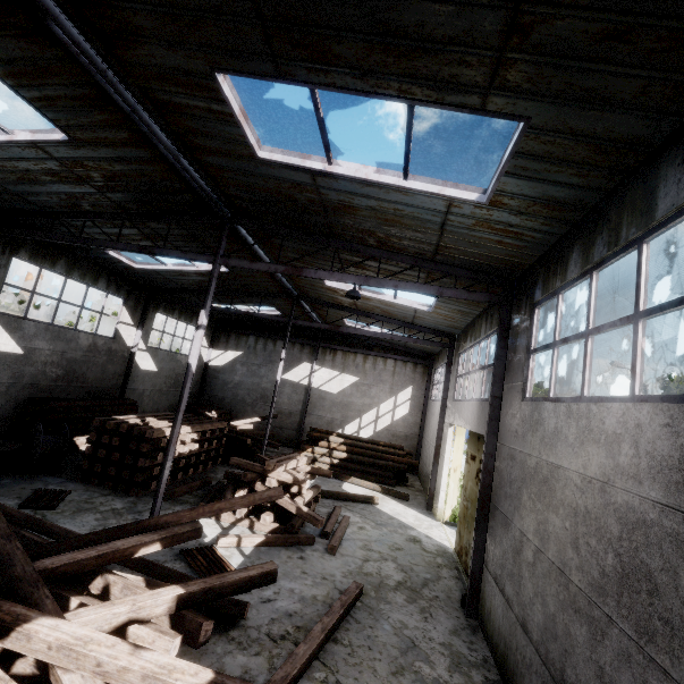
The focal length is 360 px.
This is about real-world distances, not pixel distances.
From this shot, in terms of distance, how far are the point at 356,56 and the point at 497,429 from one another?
7.87 m

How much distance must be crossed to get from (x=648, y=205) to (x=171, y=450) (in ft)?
35.0

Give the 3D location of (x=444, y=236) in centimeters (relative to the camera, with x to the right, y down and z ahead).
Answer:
(229, -237, 804)

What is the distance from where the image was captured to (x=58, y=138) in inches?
301

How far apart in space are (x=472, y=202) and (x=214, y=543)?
9.92 metres

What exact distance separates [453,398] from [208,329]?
18.2 metres

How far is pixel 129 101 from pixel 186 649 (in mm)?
9156

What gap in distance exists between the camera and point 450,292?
9.31 m

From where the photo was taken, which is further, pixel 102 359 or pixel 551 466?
pixel 102 359

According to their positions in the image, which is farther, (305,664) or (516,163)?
(305,664)

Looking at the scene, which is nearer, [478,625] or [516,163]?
[516,163]

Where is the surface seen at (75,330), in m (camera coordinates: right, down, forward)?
(-11.32, -0.51, 15.47)

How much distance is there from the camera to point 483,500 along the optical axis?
8459 mm

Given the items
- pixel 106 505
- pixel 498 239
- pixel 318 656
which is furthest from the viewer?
pixel 106 505

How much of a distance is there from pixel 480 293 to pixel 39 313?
4820cm

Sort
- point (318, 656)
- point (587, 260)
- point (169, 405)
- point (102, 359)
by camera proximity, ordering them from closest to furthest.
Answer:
point (587, 260), point (318, 656), point (102, 359), point (169, 405)

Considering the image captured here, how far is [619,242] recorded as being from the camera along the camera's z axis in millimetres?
4796

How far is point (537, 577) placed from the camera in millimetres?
5690

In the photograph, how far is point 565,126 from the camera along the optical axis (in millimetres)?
4409

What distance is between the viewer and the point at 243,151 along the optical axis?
7.02 meters

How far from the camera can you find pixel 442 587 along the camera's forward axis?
9.35 m

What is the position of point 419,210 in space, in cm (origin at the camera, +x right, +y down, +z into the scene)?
(157, -267, 728)

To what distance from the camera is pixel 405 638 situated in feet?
23.2
